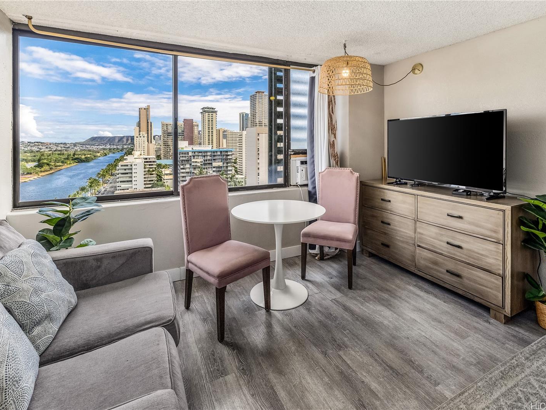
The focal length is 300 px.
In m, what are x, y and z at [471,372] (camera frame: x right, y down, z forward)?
(1.16, 0.98, 1.74)

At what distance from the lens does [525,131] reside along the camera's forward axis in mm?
2454

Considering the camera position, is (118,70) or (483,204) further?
(118,70)

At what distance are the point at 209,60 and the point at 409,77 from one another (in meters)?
2.25

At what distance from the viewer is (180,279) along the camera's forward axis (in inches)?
123

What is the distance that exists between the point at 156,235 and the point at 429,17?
9.88 ft

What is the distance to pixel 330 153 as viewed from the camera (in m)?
3.56

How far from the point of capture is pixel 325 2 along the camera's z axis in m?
2.10

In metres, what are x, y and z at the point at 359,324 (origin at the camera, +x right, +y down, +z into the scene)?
(0.65, 0.89, 2.25)

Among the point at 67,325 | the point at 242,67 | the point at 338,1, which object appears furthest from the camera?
the point at 242,67

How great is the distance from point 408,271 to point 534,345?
1258 millimetres

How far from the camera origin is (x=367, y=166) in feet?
12.5

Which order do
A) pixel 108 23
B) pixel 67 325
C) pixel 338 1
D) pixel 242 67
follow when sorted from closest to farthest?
pixel 67 325 → pixel 338 1 → pixel 108 23 → pixel 242 67

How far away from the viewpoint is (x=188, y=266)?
7.96ft

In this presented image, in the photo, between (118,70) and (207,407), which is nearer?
(207,407)

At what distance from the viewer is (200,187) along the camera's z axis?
257 centimetres

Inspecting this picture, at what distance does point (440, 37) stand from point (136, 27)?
2.70 m

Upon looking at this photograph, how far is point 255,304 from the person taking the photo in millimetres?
2579

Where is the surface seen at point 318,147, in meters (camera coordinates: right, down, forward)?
(0.55, -0.68, 3.60)

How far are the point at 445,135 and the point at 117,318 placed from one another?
2.93 metres

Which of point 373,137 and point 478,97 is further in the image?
point 373,137

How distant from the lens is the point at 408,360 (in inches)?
72.8

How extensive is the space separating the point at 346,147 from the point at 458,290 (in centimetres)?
195
